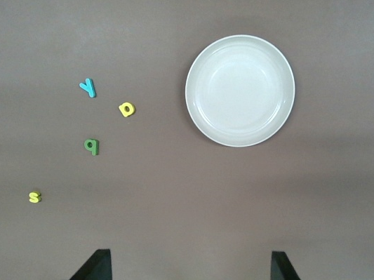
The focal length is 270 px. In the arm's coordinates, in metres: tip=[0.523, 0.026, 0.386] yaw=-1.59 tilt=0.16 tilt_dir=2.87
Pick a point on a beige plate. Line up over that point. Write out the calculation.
Beige plate: at (240, 91)
Where the gripper would land: (211, 137)
Offset right in the picture ≈ 0.055 m
Offset up in the picture ≈ 0.085 m
Picture right, in the arm's axes = (cos(yaw), sin(yaw)) = (cos(-1.59), sin(-1.59)) = (-0.019, -1.000)
Picture up, in the arm's axes = (-sin(yaw), cos(yaw)) = (1.000, -0.019)
Move = offset right * picture right + offset up * picture up = 0.055 * (-0.019, -1.000) + 0.085 * (1.000, -0.019) = (0.084, -0.057) m
New position = tip + move = (0.523, 0.026) + (0.084, -0.057) = (0.607, -0.031) m
Distance to move = sqrt(0.084^2 + (-0.057)^2) = 0.102 m
Lined up before moving (within 0.02 m)? 0.102 >= 0.02, so no
